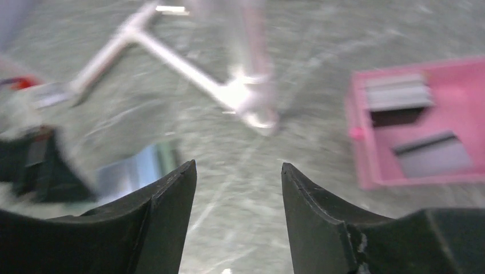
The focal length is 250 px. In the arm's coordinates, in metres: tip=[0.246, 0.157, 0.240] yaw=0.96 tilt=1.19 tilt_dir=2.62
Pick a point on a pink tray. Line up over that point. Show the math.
Pink tray: pixel (455, 76)
Going straight down, the gripper lands at: (277, 196)
Gap right in the picture ~ 0.266 m
Gap up in the picture ~ 0.166 m
Picture right, in the arm's axes = (cos(yaw), sin(yaw)) = (cos(0.96), sin(0.96)) = (0.574, 0.819)
Picture up, in the arm's axes = (-sin(yaw), cos(yaw)) = (-0.819, 0.574)
Move = gap right * picture right + gap up * picture up = 0.266 * (0.574, 0.819) + 0.166 * (-0.819, 0.574) = (0.017, 0.313) m
Target = tip + move = (0.246, 0.157) + (0.017, 0.313) = (0.263, 0.470) m
Length of the move = sqrt(0.017**2 + 0.313**2) = 0.313 m
Already lined up (within 0.02 m)? 0.313 >= 0.02, so no
